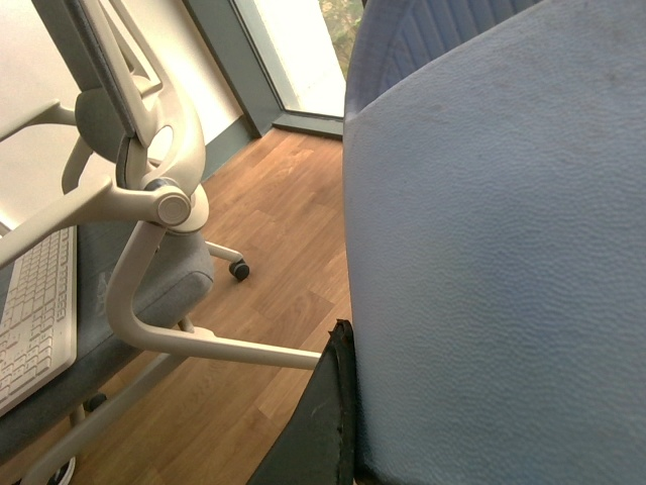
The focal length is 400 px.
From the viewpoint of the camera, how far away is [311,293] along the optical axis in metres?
1.073

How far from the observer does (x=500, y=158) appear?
0.060m

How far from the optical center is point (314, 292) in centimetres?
106.9

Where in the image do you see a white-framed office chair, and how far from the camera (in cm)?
[141, 221], 41.3 cm

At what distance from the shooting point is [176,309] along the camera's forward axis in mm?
501

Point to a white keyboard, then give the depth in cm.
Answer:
[40,314], 53.3 cm

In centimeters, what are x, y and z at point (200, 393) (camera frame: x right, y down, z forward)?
(-30.7, 36.6, 100.9)

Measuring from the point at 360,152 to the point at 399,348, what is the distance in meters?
0.037

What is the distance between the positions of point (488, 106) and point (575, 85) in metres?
0.012

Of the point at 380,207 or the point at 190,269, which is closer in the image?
the point at 380,207

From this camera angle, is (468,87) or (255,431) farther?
(255,431)

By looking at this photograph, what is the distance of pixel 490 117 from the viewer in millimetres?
61

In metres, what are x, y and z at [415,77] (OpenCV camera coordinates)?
(0.016, -0.030, 0.070)

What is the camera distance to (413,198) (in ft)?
0.220

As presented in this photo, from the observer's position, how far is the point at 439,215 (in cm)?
6.3

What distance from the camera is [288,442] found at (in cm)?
6.1

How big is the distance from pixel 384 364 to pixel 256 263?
1.186 meters

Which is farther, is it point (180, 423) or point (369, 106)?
point (180, 423)

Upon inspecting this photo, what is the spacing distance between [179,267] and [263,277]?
0.694 meters
